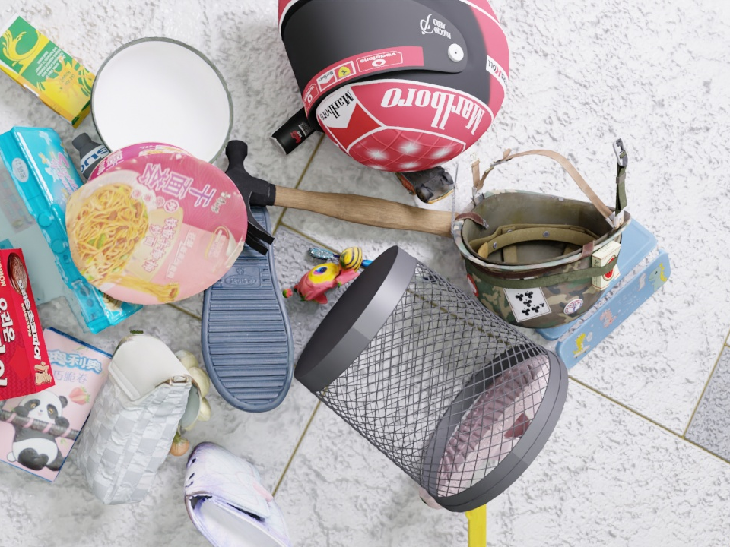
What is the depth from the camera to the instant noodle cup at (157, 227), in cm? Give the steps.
Edges: (65, 225), (248, 225)
Actual size across the view ≈ 19.1 cm
Apparent size = 248 − 65 = 183 px
Focal length ≈ 700 px
Depth = focal length × actual size ÷ apparent size = 700 × 19.1 ÷ 183 = 73.1 cm
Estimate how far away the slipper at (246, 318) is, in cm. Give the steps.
Edges: (248, 245), (246, 412)
Actual size across the view ≈ 19.5 cm
Apparent size = √((248 − 246)² + (412 − 245)²) = 167 px
Depth = focal length × actual size ÷ apparent size = 700 × 19.5 ÷ 167 = 81.7 cm
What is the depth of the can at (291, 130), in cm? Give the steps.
Edges: (278, 145), (308, 120)
Actual size across the view ≈ 4.8 cm
Apparent size = √((308 − 278)² + (145 − 120)²) = 39 px
Depth = focal length × actual size ÷ apparent size = 700 × 4.8 ÷ 39 = 86.2 cm
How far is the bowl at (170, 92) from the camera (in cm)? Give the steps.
Edges: (91, 99), (231, 99)
Actual size across the view ≈ 15.7 cm
Apparent size = 231 − 91 = 140 px
Depth = focal length × actual size ÷ apparent size = 700 × 15.7 ÷ 140 = 78.5 cm
